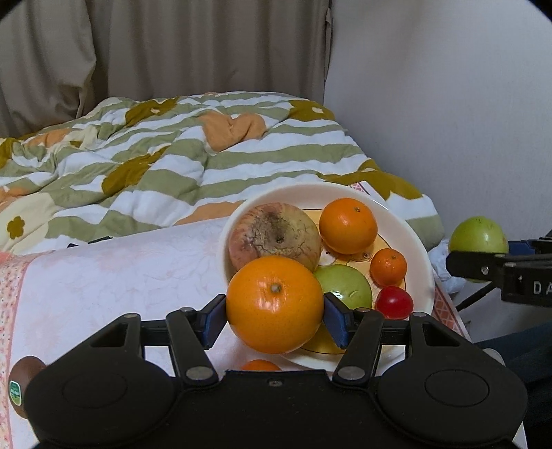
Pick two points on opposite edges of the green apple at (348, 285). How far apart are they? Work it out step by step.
Actual size: about 4.8 cm
Opposite edges: (318, 267), (372, 301)
Size in the image = sqrt((372 - 318)^2 + (301 - 267)^2) = 64 px
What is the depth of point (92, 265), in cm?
22.1
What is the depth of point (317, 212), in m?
0.283
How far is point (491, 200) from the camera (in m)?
0.480
